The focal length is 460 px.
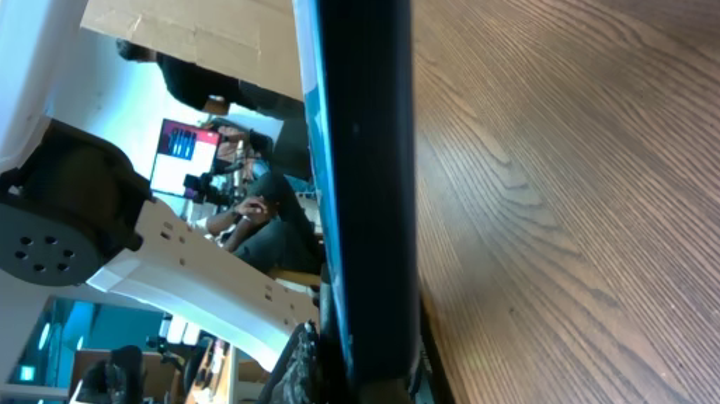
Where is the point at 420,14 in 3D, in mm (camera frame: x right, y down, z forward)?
(100, -310, 742)

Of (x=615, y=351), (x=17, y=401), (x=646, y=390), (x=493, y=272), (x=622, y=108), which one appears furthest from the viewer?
(x=17, y=401)

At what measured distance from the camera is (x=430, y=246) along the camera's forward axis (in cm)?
56.1

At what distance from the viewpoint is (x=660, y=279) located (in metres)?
0.300

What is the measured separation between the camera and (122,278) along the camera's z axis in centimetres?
37.6

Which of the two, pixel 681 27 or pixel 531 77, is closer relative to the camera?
pixel 681 27

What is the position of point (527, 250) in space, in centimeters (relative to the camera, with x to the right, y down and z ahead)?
(14.9, 4.3, 41.4)

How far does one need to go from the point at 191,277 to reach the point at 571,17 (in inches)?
16.53

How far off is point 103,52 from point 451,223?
11.397 ft

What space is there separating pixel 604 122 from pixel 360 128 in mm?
369

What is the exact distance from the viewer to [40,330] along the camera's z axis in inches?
131.85

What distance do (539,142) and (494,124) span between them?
78 millimetres

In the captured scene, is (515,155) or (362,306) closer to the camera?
(362,306)

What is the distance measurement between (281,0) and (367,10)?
75.8cm

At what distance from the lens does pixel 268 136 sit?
334.6cm

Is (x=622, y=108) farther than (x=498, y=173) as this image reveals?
No

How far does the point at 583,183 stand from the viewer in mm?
372

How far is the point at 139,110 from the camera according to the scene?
10.967 ft

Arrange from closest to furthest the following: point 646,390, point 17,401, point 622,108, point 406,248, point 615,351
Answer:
point 406,248
point 646,390
point 615,351
point 622,108
point 17,401

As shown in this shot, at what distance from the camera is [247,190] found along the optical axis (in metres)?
2.223

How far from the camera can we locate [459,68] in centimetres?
58.9

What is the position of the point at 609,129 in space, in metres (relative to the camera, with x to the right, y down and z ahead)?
(0.196, -0.057, 0.358)

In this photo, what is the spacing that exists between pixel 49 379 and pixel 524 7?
4.005m
